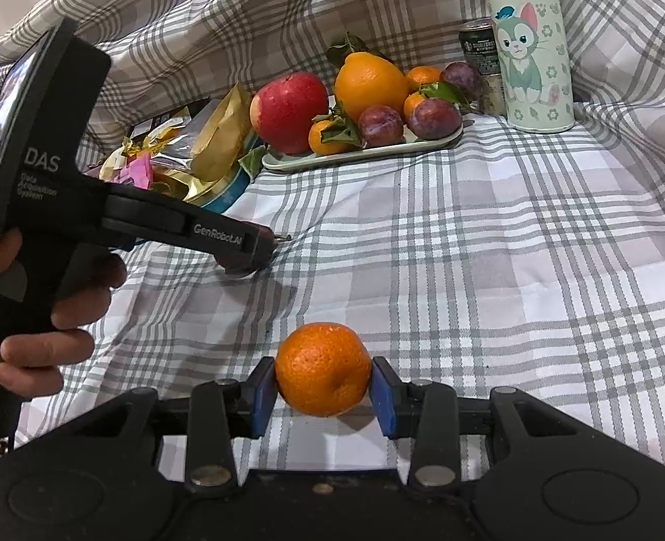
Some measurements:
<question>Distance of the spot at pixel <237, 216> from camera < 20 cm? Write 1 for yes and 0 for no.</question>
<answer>0</answer>
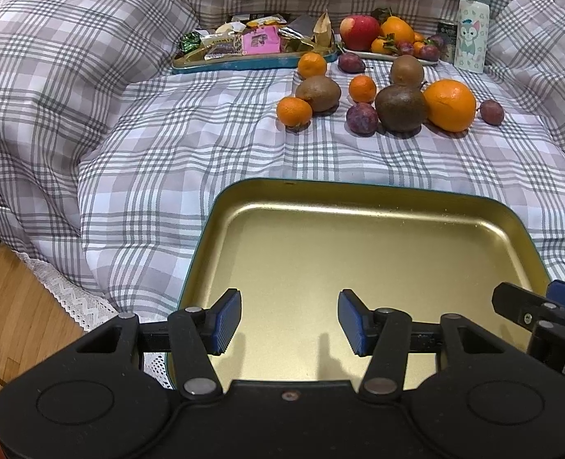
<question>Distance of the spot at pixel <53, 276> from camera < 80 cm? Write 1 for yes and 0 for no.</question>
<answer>1</answer>
